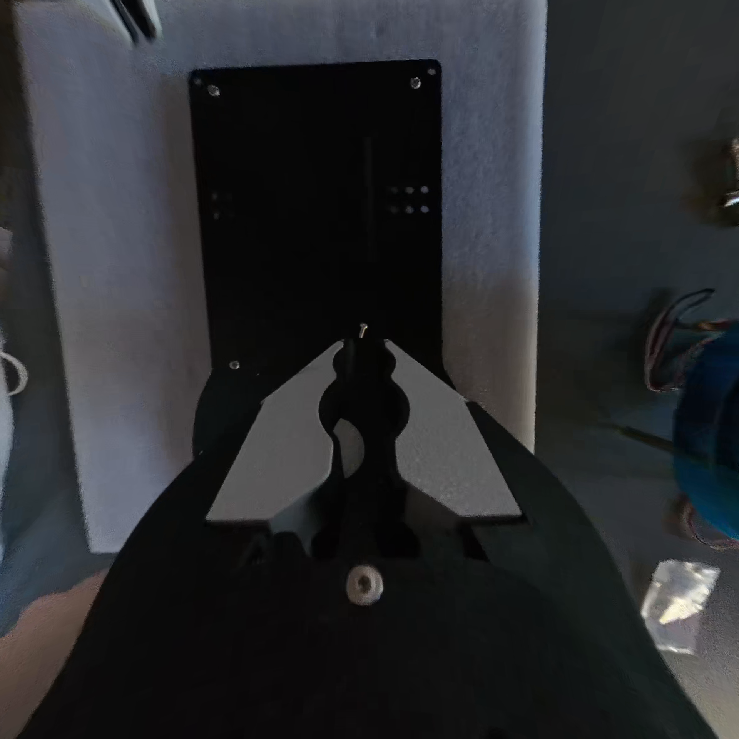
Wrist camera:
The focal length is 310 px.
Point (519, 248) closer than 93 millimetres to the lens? no
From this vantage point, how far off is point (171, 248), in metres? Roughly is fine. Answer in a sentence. Point (171, 248) has a depth from the camera of 0.18 metres.
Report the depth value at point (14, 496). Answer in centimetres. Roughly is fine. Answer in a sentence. The z-distance from the camera to point (14, 496) is 20 centimetres.
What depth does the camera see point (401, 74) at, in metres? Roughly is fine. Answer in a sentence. The distance between the lens and point (401, 74) is 0.16 metres.
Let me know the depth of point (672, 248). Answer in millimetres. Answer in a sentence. Point (672, 248) sits 179 millimetres from the camera.
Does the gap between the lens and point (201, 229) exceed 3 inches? yes
